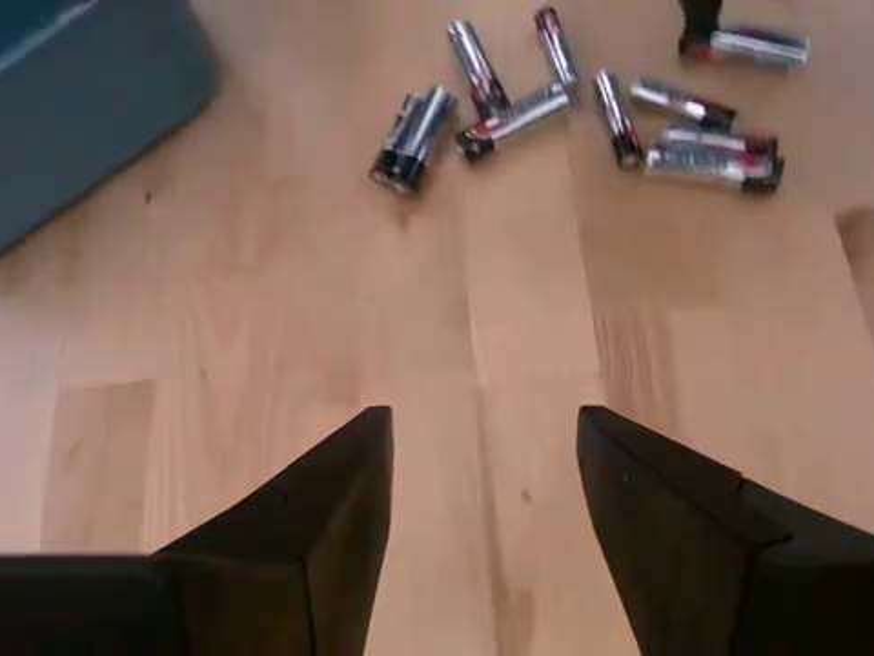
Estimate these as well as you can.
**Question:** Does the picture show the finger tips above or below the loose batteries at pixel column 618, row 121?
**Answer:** Below

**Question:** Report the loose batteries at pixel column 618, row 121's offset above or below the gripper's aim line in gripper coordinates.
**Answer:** Up by 0.055 m

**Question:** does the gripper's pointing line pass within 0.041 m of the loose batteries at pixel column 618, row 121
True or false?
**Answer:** False

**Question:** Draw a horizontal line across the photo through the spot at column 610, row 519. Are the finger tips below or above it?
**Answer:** Above

